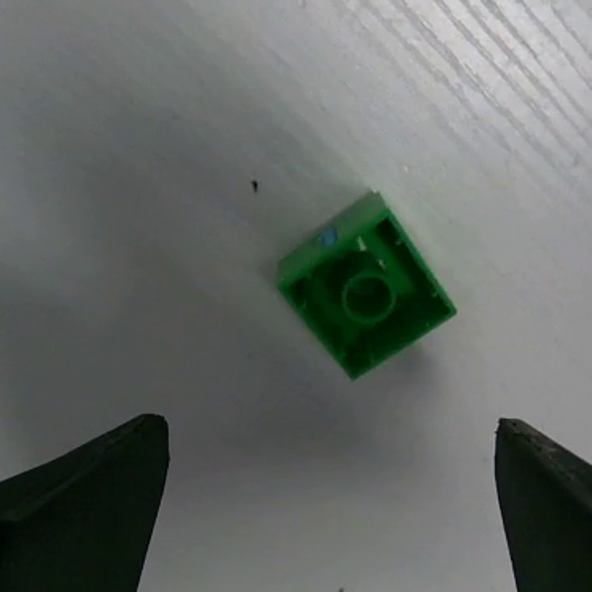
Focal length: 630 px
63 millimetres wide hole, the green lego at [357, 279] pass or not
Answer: yep
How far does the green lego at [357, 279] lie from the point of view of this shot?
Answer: 14.8 centimetres
